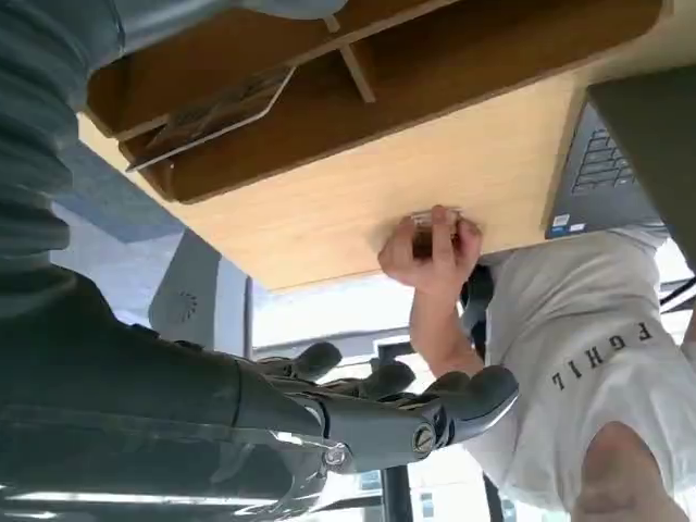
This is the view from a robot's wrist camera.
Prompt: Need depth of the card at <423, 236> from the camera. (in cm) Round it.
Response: 54 cm.

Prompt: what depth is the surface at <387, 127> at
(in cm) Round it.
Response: 17 cm.

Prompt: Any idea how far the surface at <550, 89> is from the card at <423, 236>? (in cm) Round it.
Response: 23 cm.

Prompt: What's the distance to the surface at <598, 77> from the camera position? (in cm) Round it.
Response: 33 cm.

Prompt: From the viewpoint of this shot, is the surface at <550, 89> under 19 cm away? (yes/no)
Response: No.

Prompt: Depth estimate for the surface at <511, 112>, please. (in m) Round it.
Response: 0.36 m.

